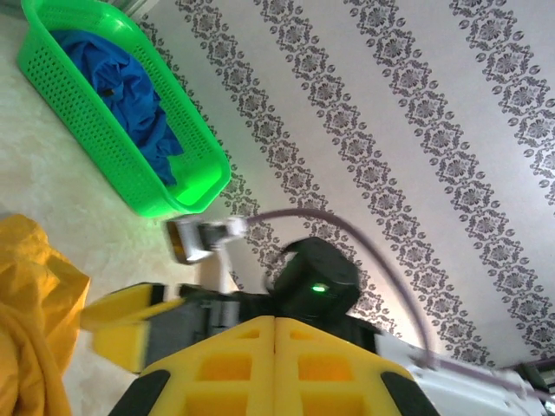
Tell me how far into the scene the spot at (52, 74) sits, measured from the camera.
46.0cm
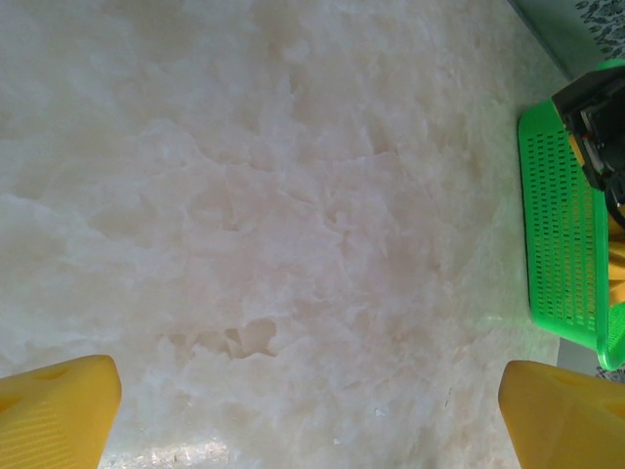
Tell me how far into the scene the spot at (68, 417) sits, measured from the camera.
7.7cm
